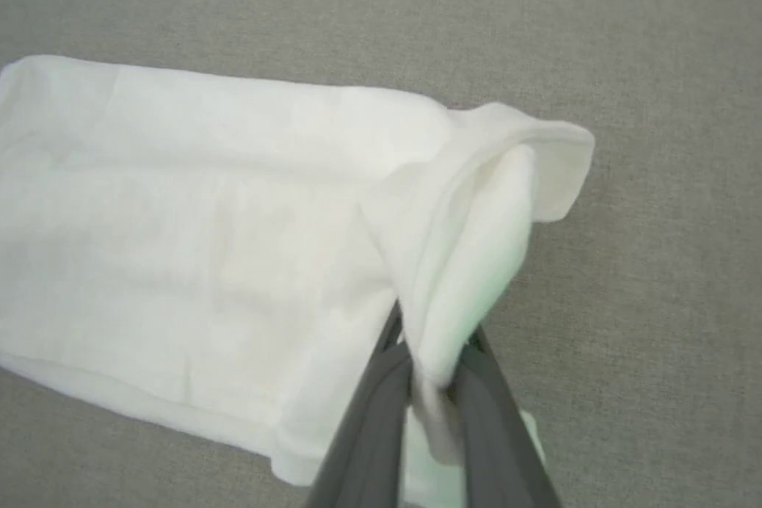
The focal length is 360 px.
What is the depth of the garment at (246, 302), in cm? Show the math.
True size ≈ 19.1 cm
Edges: (217, 441), (293, 83)
Size in the image = sqrt((293 - 217)^2 + (441 - 83)^2) = 366 px
Depth = focal length * true size / size in the image = 360 * 19.1 / 366 = 18.8 cm
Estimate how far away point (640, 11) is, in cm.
22.2
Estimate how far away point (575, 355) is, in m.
0.161
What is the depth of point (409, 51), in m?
0.218
